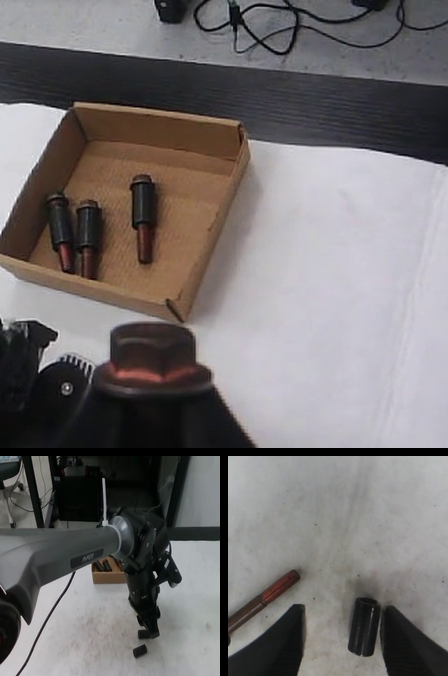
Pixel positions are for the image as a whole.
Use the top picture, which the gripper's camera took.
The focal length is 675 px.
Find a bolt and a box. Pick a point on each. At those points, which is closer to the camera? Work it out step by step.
Bolt: at (152, 361), depth ≈ 10.9 cm
Box: at (186, 172), depth ≈ 54.9 cm
Compare the depths: 10.9 < 54.9
Closer: bolt
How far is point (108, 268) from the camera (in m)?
0.53
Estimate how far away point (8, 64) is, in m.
0.69
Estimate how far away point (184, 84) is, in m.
0.60
